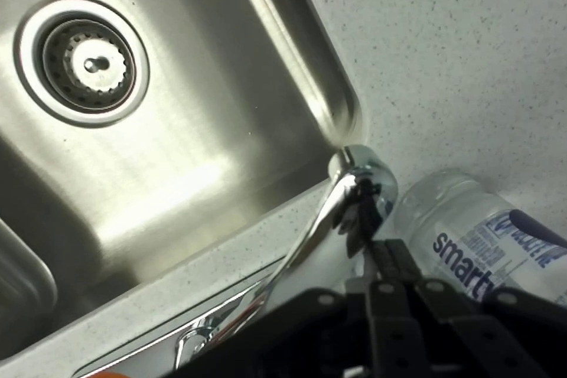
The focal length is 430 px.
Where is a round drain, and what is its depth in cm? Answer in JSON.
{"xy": [81, 55], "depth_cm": 41.8}
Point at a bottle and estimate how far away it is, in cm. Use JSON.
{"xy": [481, 245], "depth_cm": 24.8}
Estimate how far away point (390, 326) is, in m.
0.101
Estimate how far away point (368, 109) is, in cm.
29.8
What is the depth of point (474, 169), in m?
0.326
